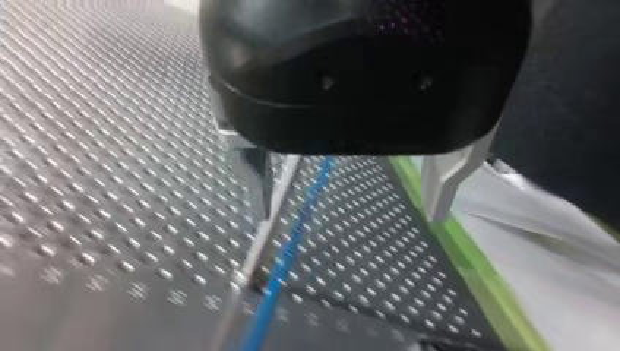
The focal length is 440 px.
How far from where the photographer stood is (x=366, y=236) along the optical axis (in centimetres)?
37.6

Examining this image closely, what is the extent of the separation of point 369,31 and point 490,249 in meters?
0.431

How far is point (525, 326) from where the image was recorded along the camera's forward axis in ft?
1.170

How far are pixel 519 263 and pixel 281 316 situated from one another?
305 mm

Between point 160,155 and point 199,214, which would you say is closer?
point 199,214

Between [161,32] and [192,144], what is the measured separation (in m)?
0.311

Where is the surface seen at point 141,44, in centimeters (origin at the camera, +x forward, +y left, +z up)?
(54.4, 21.2, 17.7)

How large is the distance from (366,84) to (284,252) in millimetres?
240

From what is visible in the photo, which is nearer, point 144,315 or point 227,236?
point 144,315

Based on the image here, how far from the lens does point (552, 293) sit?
433 mm

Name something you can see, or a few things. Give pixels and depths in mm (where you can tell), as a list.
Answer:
- blue cable (293, 247)
- thin upright post (261, 242): 258 mm

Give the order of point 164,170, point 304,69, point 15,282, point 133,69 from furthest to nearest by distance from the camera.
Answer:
point 133,69
point 164,170
point 15,282
point 304,69

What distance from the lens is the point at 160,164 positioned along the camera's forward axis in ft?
1.115

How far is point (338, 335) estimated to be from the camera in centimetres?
26.4

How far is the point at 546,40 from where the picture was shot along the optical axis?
805mm

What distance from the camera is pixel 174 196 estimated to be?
0.317m

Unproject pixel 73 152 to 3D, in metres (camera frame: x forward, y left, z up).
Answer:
(0.308, 0.166, 0.025)

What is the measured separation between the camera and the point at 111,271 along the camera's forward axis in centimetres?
23.6
